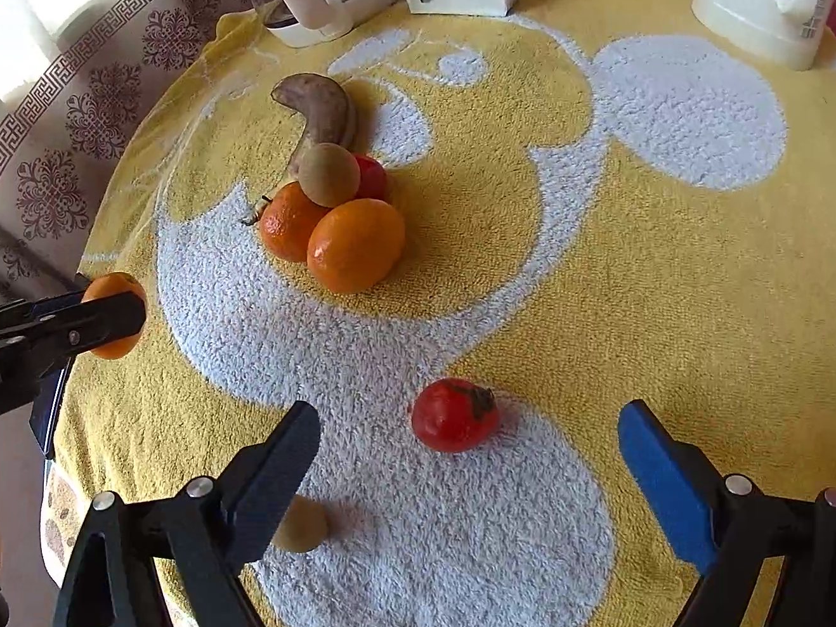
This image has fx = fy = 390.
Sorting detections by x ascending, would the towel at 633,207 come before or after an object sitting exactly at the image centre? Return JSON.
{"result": "after"}
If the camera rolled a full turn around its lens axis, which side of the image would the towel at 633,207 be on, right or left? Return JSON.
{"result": "right"}
